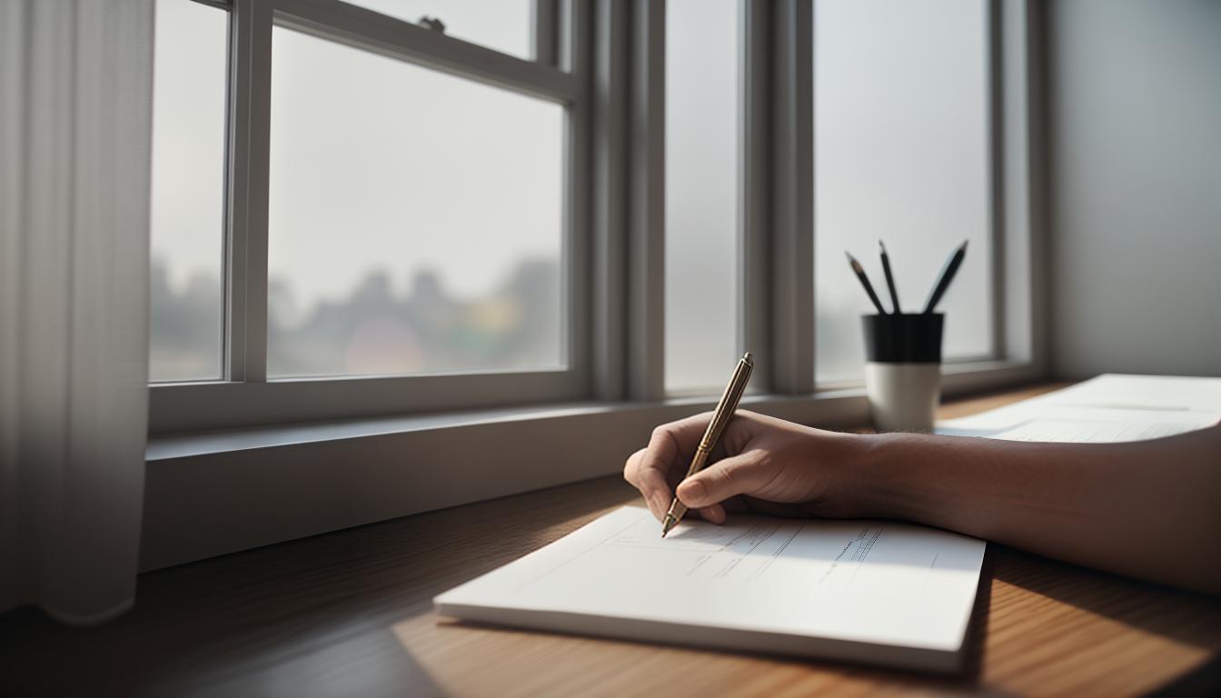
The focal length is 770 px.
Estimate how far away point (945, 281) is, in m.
1.14
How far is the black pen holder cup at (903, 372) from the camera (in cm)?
115.0
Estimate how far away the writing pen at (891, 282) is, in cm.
113.0
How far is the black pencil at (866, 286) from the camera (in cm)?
112.0
